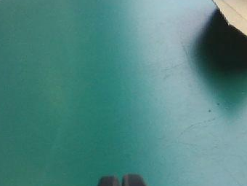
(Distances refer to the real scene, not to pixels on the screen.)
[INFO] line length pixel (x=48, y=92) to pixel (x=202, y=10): 9.9 inches.
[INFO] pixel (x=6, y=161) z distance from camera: 14.3 inches.
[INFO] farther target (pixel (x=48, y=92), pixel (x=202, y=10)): Pixel (x=202, y=10).
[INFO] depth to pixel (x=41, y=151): 14.3 inches.
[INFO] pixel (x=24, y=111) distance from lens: 16.5 inches.
